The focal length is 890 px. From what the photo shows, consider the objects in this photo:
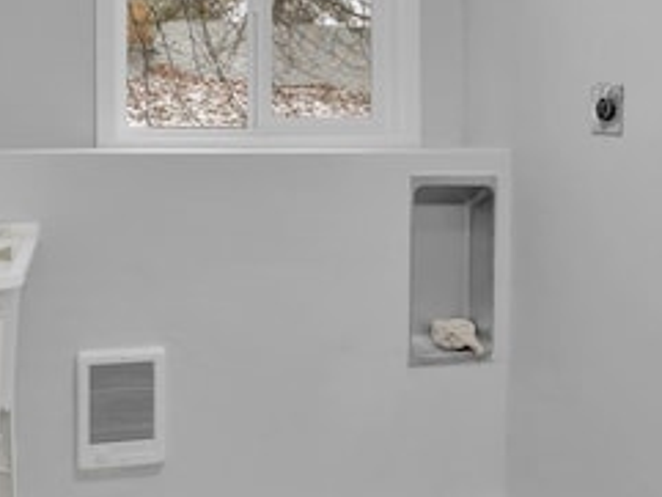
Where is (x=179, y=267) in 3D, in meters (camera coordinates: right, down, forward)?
(-0.42, 0.05, 2.46)

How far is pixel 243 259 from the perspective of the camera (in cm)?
251

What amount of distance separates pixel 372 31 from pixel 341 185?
0.63m

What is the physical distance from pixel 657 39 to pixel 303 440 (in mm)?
1453

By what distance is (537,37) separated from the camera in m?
2.44

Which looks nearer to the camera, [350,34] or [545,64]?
[545,64]

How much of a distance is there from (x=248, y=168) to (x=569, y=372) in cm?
101

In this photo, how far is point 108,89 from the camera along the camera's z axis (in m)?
2.59

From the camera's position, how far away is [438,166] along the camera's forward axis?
2.61 metres

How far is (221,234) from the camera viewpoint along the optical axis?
2481mm

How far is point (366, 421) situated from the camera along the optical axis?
8.81 ft

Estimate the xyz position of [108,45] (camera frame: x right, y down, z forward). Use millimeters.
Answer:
(-662, -606, 2567)

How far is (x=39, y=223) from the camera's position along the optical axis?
2.33 meters

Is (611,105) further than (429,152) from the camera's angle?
No

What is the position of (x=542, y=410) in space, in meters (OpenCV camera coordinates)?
(0.58, 0.43, 2.58)

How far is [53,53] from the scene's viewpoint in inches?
99.6

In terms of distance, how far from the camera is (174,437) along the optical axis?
2530mm

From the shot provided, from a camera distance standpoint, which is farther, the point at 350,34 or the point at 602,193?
the point at 350,34

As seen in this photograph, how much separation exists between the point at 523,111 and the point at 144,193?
1.10m

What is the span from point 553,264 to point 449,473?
74 centimetres

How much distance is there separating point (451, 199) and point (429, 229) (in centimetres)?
12
